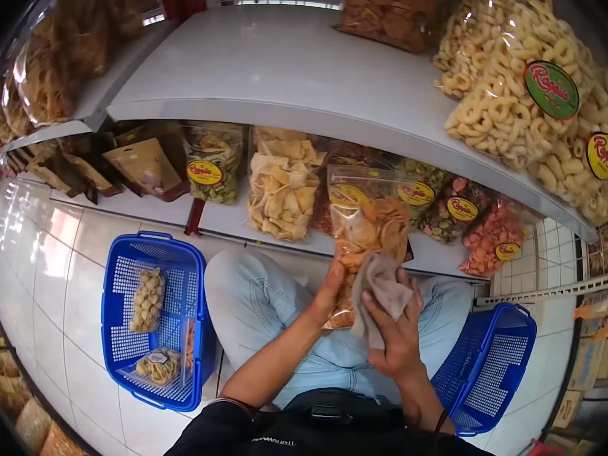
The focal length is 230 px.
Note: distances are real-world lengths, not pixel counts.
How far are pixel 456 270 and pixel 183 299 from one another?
82.3 cm

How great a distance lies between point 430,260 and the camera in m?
0.577

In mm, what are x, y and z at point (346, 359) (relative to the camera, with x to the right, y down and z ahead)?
(98, 310, 480)

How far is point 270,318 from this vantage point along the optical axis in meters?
0.396

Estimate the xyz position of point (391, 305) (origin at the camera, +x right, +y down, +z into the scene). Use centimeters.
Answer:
(10.7, 9.6, 26.1)

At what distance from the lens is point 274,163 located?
44.9cm

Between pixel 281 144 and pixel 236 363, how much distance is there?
46.3 centimetres

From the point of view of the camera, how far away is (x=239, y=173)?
569 mm

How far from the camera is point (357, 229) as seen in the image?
0.282m

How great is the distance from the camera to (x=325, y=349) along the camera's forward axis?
0.467 metres

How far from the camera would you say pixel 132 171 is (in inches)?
18.35

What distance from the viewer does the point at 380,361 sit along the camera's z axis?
11.33 inches

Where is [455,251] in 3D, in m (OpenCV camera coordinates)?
(0.453, 0.070, 0.591)

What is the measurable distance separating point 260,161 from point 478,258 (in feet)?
2.031

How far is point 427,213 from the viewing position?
0.555 metres

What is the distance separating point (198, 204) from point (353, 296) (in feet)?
1.631

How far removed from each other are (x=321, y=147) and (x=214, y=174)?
0.250 meters
